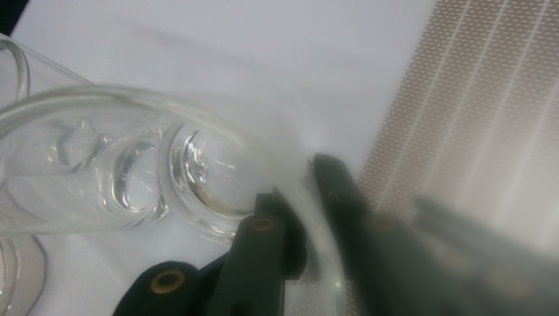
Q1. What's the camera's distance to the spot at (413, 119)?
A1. The spot at (413, 119) appears at a camera distance of 0.121 m.

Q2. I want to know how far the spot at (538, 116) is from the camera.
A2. From the viewpoint of this photo, the spot at (538, 116) is 0.103 m away.

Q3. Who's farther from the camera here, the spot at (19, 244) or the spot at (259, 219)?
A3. For the spot at (19, 244) versus the spot at (259, 219), the deeper object is the spot at (19, 244).

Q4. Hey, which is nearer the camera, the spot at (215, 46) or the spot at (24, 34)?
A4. Comparing the spot at (215, 46) with the spot at (24, 34), the nearer to the camera is the spot at (215, 46).

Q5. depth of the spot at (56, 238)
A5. In camera coordinates, the spot at (56, 238) has a depth of 0.201 m.

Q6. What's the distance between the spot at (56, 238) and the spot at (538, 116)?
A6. A straight line from the spot at (56, 238) to the spot at (538, 116) would be 0.279 m long.

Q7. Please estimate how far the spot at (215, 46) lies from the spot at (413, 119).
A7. The segment joining the spot at (215, 46) and the spot at (413, 119) has a length of 0.125 m.

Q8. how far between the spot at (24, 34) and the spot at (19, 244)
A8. The vector from the spot at (24, 34) to the spot at (19, 244) has a length of 0.242 m.

